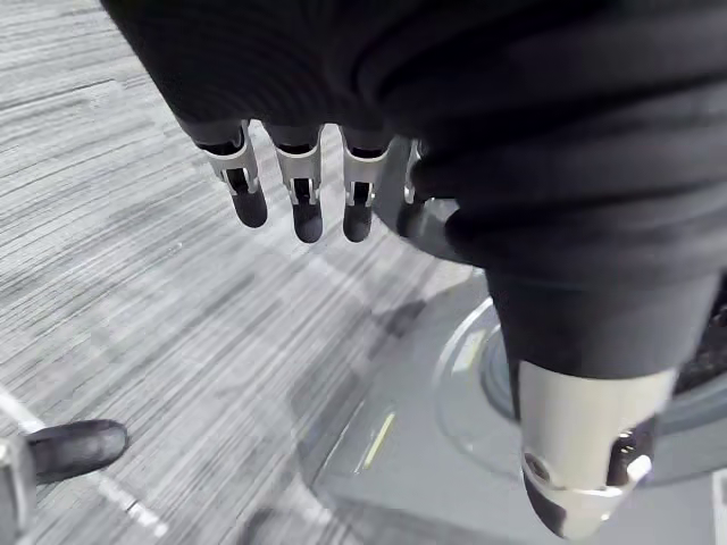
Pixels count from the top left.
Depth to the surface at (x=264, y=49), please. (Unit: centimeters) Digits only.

6.6

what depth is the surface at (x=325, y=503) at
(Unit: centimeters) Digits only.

57.7

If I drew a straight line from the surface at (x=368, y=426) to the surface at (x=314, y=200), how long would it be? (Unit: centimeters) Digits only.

53.1

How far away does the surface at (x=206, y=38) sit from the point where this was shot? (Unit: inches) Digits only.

2.6

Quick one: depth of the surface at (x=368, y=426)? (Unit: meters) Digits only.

0.615

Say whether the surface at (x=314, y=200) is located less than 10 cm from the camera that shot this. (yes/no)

No

